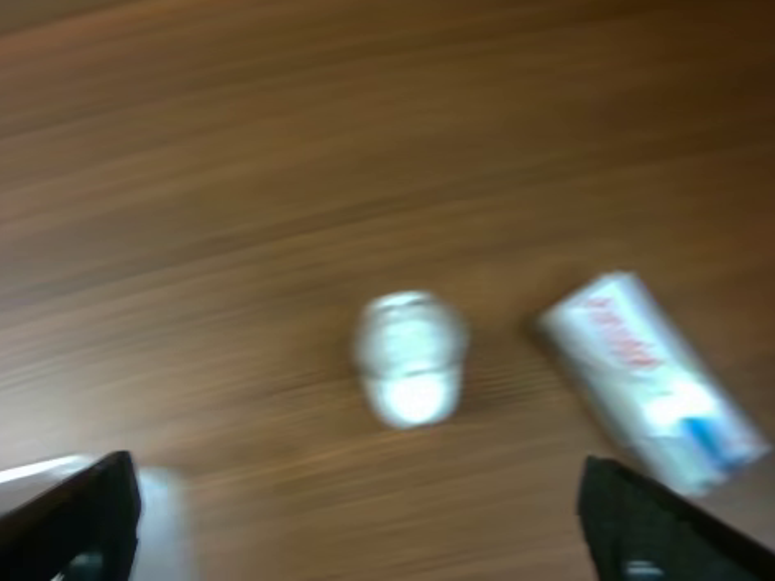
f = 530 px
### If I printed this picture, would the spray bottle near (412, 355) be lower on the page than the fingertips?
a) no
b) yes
a

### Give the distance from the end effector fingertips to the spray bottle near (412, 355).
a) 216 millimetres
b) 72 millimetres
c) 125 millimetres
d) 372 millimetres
c

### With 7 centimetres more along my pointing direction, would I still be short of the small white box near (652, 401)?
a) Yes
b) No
a

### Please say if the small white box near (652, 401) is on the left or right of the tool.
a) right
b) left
a

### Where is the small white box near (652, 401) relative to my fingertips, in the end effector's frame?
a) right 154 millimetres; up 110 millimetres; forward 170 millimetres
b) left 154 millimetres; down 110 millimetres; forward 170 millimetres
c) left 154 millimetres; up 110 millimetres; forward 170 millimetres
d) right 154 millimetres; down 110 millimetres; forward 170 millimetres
d

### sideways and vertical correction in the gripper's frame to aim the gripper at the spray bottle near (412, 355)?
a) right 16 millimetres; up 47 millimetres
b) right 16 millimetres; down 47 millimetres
b

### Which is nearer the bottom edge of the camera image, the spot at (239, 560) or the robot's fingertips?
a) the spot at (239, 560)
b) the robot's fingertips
a

